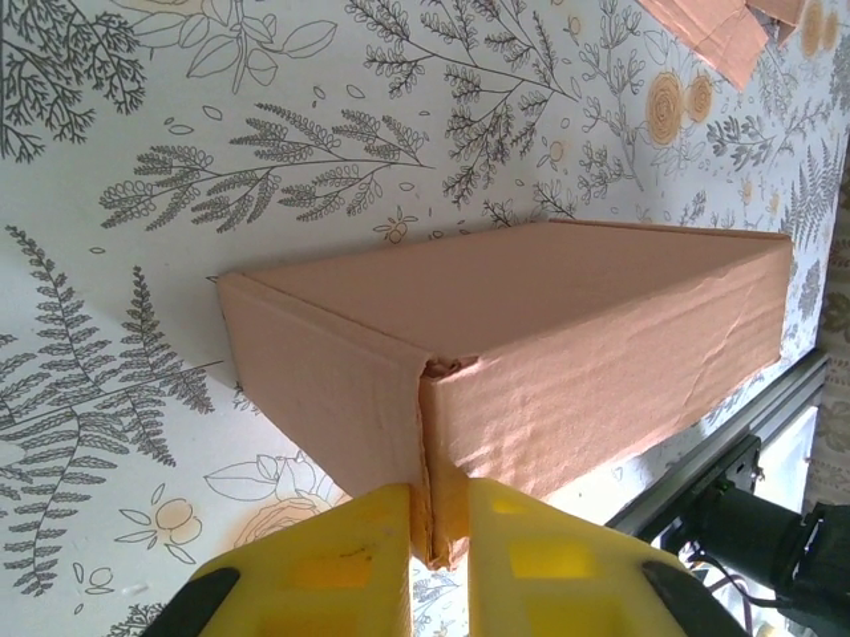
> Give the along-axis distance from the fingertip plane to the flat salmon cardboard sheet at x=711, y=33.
about 268 millimeters
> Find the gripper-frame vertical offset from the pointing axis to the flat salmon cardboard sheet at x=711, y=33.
91 millimeters up
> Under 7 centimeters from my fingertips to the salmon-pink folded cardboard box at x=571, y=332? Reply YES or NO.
YES
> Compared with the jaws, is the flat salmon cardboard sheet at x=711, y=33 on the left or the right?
right
